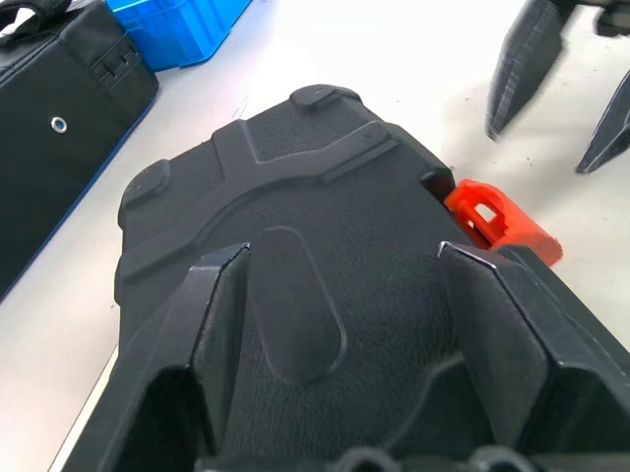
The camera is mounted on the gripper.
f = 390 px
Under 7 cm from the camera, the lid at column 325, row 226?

No

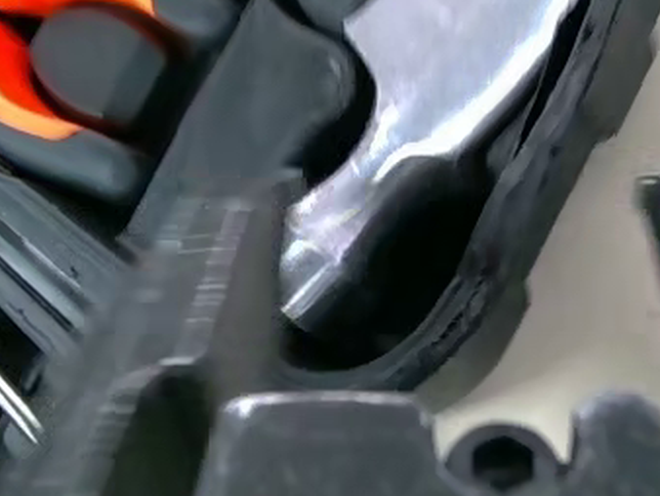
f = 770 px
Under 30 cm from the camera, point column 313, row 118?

Yes

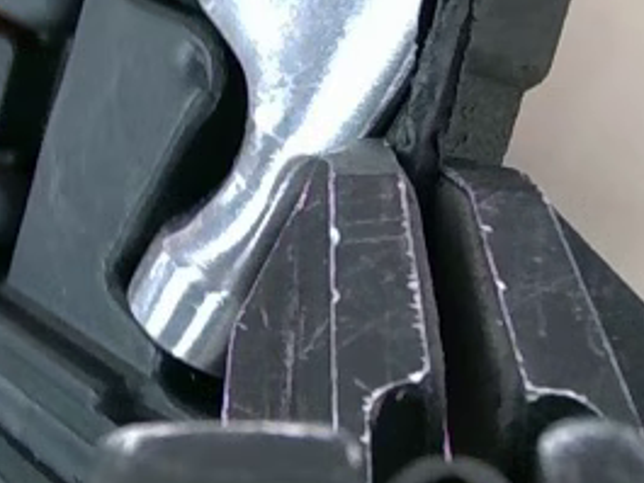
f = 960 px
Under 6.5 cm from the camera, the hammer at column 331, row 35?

No

